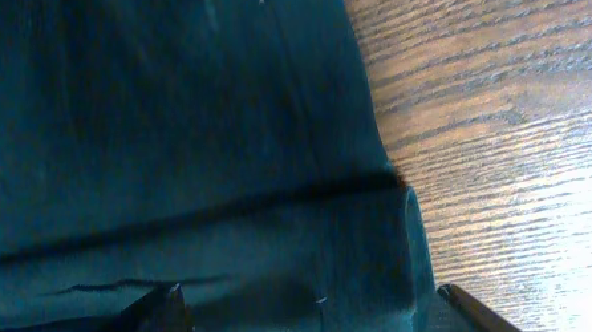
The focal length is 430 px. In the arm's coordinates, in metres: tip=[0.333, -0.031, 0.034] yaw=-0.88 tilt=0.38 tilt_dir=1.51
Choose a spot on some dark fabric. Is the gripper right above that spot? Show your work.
Dark fabric: pixel (133, 142)
Going straight down, the gripper lands at: (338, 252)
Error right in the picture ≈ -0.074 m
Error up in the picture ≈ 0.026 m
Picture right, in the arm's axes = (cos(yaw), sin(yaw)) = (cos(-0.88), sin(-0.88)) = (0.637, -0.771)
Picture up, in the arm's axes = (-sin(yaw), cos(yaw)) = (0.771, 0.637)
Move = error right * picture right + error up * picture up = -0.074 * (0.637, -0.771) + 0.026 * (0.771, 0.637) = (-0.027, 0.074) m
Goal = tip + move = (0.333, -0.031) + (-0.027, 0.074) = (0.306, 0.043) m
Distance to move = sqrt((-0.027)^2 + 0.074^2) = 0.079 m
Lined up (within 0.02 m)? 0.079 >= 0.02, so no
